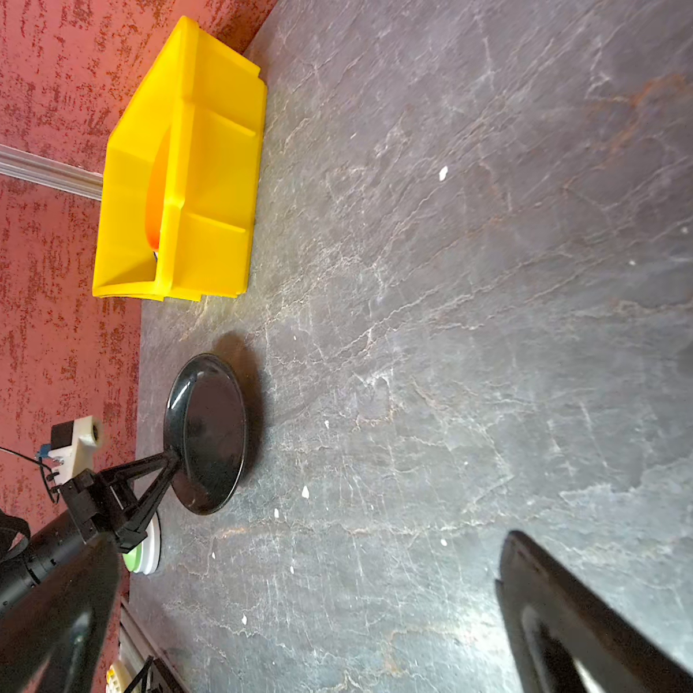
- wrist-cam fingertip alignment to the yellow plastic bin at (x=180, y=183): 11 centimetres left, then 4 centimetres up
- forward end effector travel left to the yellow plastic bin: 31 centimetres
